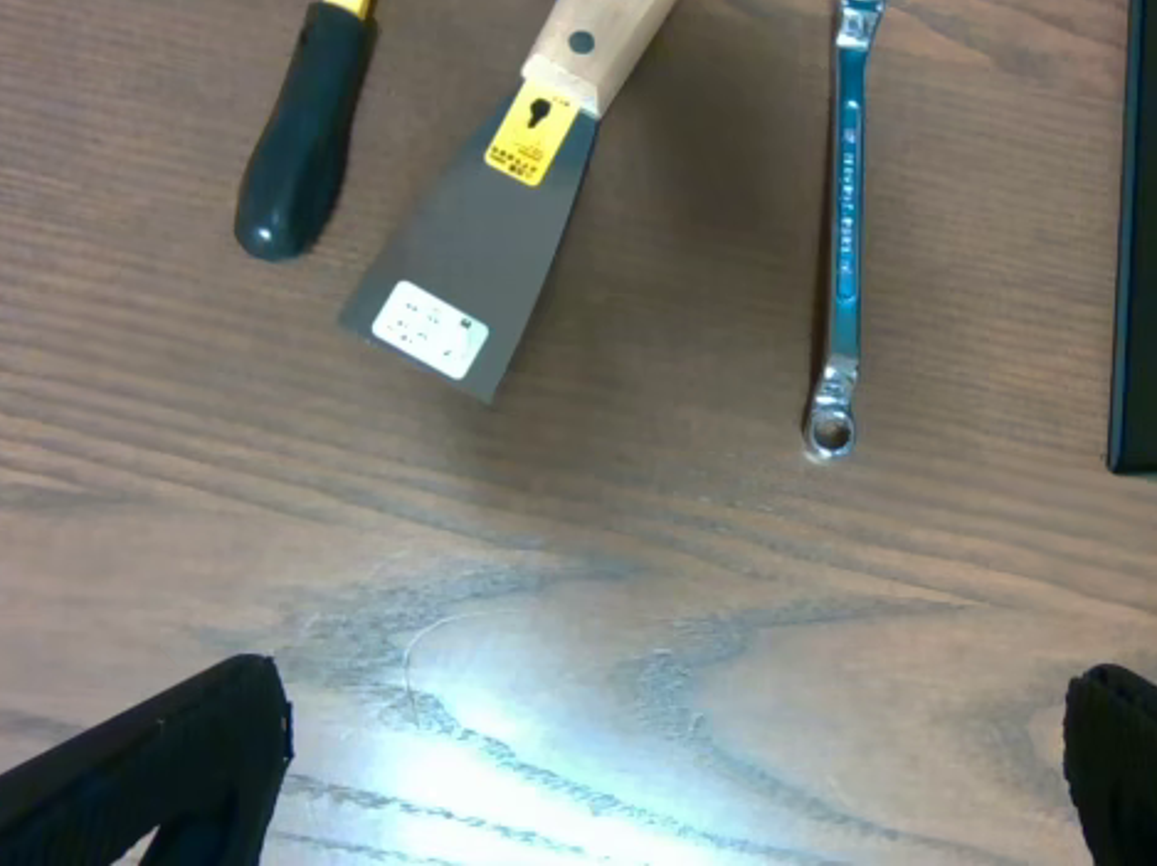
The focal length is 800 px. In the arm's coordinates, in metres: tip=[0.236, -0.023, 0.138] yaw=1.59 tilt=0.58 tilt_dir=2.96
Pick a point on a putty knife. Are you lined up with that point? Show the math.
Putty knife: at (440, 307)
Spot straight below the gripper: (611, 586)
Offset right in the picture ≈ -0.052 m
Offset up in the picture ≈ 0.082 m
Picture right, in the arm's axes = (cos(yaw), sin(yaw)) = (cos(1.59), sin(1.59)) = (-0.019, 1.000)
Picture up, in the arm's axes = (-sin(yaw), cos(yaw)) = (-1.000, -0.019)
Move = offset right × picture right + offset up × picture up = -0.052 × (-0.019, 1.000) + 0.082 × (-1.000, -0.019) = (-0.081, -0.054) m
Goal = tip + move = (0.236, -0.023) + (-0.081, -0.054) = (0.155, -0.077) m
Distance to move = √((-0.081)² + (-0.054)²) = 0.097 m
Lined up (within 0.02 m)? 0.097 ≥ 0.02, so no
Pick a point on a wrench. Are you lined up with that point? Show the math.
Wrench: at (835, 433)
Spot straight below the gripper: (611, 586)
Offset right in the picture ≈ 0.069 m
Offset up in the picture ≈ 0.048 m
Picture right, in the arm's axes = (cos(yaw), sin(yaw)) = (cos(1.59), sin(1.59)) = (-0.019, 1.000)
Picture up, in the arm's axes = (-sin(yaw), cos(yaw)) = (-1.000, -0.019)
Move = offset right × picture right + offset up × picture up = 0.069 × (-0.019, 1.000) + 0.048 × (-1.000, -0.019) = (-0.049, 0.068) m
Goal = tip + move = (0.236, -0.023) + (-0.049, 0.068) = (0.187, 0.045) m
Distance to move = √((-0.049)² + 0.068²) = 0.084 m
Lined up (within 0.02 m)? 0.084 ≥ 0.02, so no
